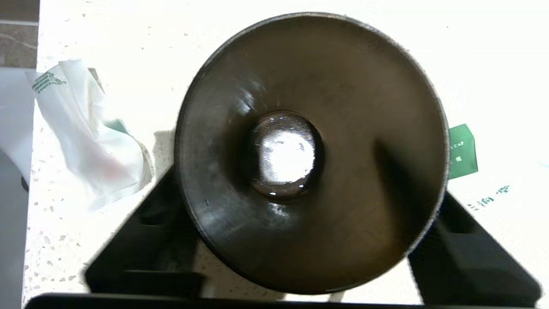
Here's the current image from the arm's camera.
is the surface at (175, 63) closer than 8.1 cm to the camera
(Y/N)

N

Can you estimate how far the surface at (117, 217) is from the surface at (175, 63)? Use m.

0.108 m

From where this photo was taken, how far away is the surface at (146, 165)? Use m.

0.177 m

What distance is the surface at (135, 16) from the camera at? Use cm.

18.3 cm

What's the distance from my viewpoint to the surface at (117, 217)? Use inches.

7.2 in

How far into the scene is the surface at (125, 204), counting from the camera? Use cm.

18.2 cm

